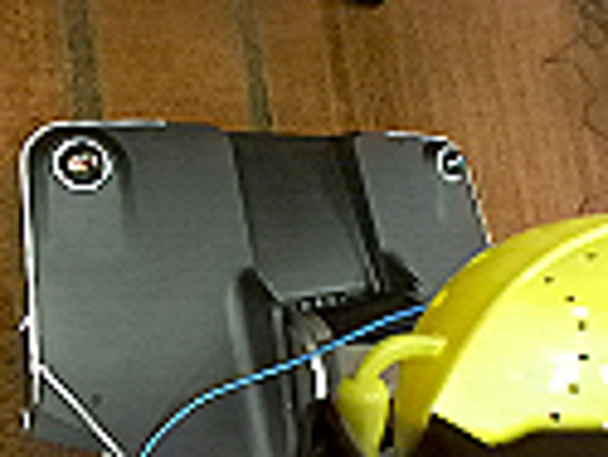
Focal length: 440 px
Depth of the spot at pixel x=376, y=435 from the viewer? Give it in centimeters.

The depth is 14.0 centimeters.

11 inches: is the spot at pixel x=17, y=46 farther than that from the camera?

Yes

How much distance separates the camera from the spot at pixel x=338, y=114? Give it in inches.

Somewhere near 39.5 inches.

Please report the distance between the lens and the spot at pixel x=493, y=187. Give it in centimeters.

The camera is 122.2 centimeters from the spot at pixel x=493, y=187.

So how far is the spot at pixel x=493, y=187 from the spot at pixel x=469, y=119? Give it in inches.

They're about 7.8 inches apart.

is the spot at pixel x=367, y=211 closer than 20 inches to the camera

No

